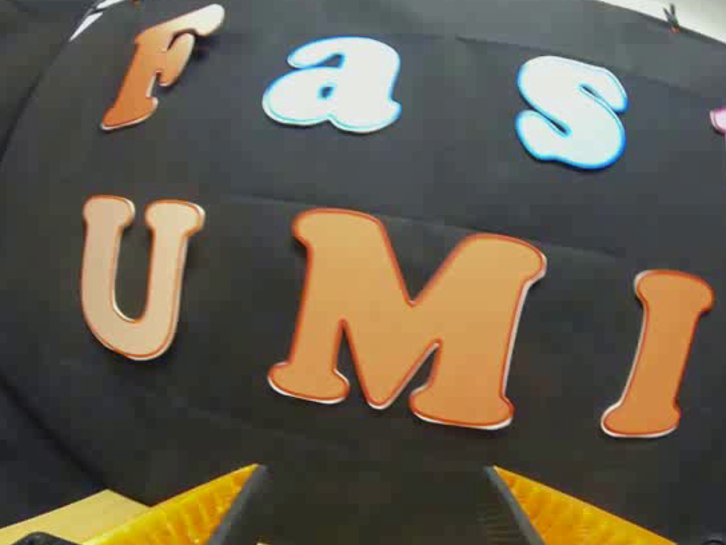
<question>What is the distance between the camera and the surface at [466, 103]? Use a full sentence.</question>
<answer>The distance between the lens and the surface at [466, 103] is 69.2 centimetres.</answer>
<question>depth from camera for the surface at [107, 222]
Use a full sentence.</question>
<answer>The surface at [107, 222] appears at a camera distance of 70.4 centimetres.</answer>
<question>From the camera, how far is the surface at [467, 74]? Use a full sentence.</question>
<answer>The surface at [467, 74] lies at roughly 69.7 centimetres from the camera.</answer>
